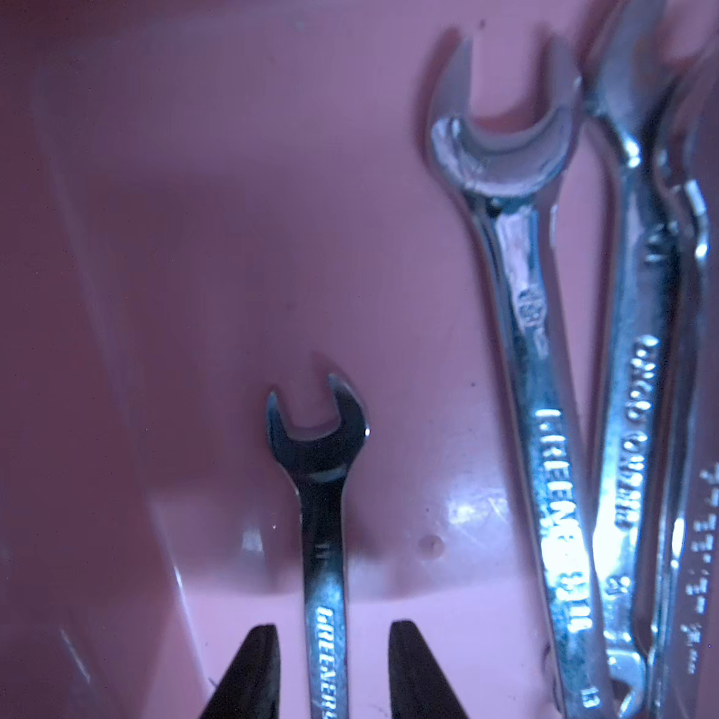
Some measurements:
**In the end effector frame, what up/down move lines me up with the small wrench @ (316, 463)?
A: up by 3.0 centimetres
B: down by 3.0 centimetres**
A: up by 3.0 centimetres

**Where is the small wrench @ (316, 463) left-right relative to the gripper fingers, and how far? Measure in centimeters.**
left by 0.5 centimetres

